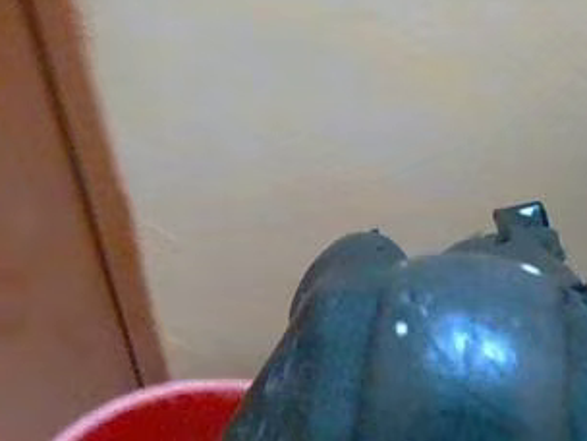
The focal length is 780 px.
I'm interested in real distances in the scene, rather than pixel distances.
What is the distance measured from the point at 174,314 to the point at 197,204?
13.9 cm

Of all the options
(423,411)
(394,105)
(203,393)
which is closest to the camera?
(423,411)

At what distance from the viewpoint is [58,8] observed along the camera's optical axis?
559mm

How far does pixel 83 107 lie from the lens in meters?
0.610

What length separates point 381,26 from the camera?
0.512m

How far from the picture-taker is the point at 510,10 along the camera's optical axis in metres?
0.487

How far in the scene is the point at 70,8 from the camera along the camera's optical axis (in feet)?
1.827

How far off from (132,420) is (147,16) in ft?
1.159

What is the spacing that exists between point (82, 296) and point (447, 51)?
1.383ft

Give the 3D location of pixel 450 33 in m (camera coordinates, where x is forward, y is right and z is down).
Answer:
(0.504, 0.104, -0.123)

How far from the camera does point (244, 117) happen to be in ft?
1.913

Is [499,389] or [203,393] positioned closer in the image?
[499,389]

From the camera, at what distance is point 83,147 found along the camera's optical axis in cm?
63.7

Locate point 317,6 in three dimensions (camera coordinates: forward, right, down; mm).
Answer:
(513, 16, -141)

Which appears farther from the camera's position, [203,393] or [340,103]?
[203,393]

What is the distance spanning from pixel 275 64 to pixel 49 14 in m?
0.161

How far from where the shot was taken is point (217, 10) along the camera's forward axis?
53.2 cm

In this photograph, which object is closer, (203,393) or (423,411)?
(423,411)

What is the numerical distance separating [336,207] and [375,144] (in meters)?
0.071

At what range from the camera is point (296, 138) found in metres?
0.583

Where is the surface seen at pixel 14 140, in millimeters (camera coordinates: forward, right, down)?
(645, -220, -64)

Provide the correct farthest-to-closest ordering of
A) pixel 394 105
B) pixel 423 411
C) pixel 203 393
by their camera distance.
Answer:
pixel 203 393 → pixel 394 105 → pixel 423 411

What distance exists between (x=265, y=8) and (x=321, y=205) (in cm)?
16.7
